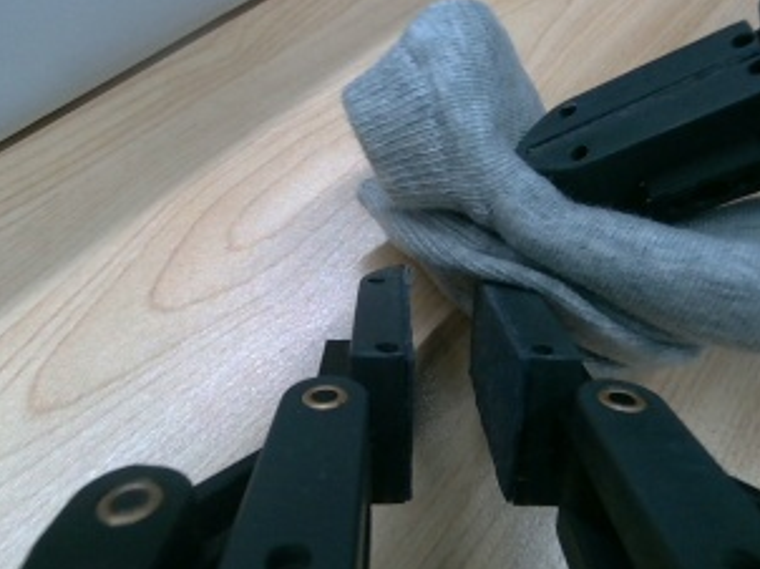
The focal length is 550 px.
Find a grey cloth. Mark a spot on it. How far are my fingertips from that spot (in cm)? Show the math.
Where the fingertips would meet: at (434, 318), depth ~ 11.4 cm
Grey cloth: at (660, 288), depth ~ 8.0 cm
Ahead = object depth - fingertip depth = 8.0 - 11.4 = -3.4 cm
Right of the fingertips ~ 3.0 cm
Down from the fingertips ~ -0.7 cm
Distance = sqrt(ahead**2 + right**2 + down**2) = sqrt((-3.4)**2 + 3.0**2 + (-0.7)**2) = 4.6 cm
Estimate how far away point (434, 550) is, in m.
0.10
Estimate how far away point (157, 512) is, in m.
0.05
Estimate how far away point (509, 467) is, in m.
0.07
